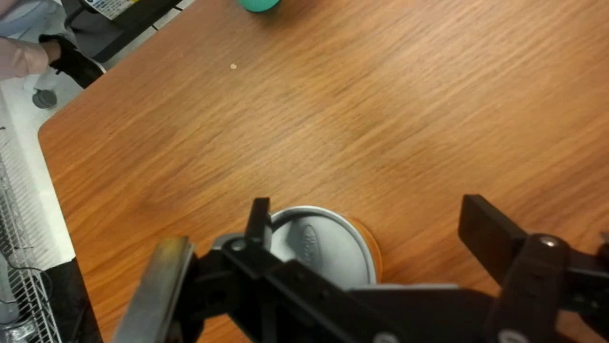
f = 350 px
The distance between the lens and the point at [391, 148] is 21.9 cm.
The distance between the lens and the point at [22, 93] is 138.8 cm.
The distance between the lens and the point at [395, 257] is 20.9 cm.
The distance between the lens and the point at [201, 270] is 11.0 cm.
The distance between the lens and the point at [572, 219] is 18.5 cm.
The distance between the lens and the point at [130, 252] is 26.5 cm.
